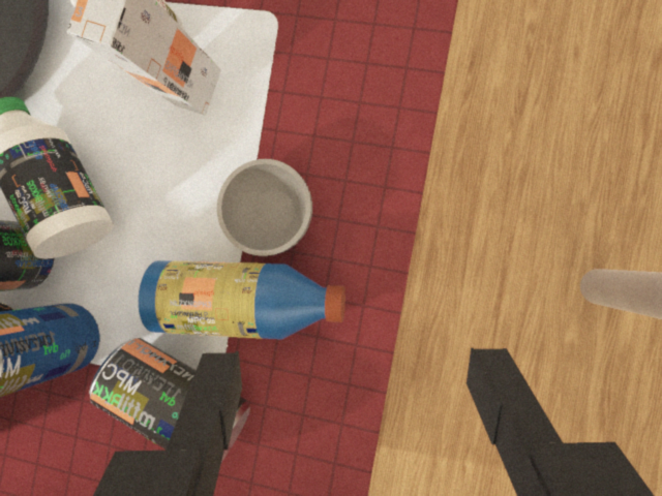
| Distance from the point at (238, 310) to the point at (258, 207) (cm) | 10.7 |
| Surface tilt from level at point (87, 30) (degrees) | 0 |
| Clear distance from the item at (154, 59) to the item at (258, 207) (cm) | 7.2 |
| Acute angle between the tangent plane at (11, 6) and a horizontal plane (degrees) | 0 |
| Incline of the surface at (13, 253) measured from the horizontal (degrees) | 90 |
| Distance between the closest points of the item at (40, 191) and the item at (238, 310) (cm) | 6.1 |
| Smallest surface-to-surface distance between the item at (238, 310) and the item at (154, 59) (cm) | 13.7 |
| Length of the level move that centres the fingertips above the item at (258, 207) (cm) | 12.8 |
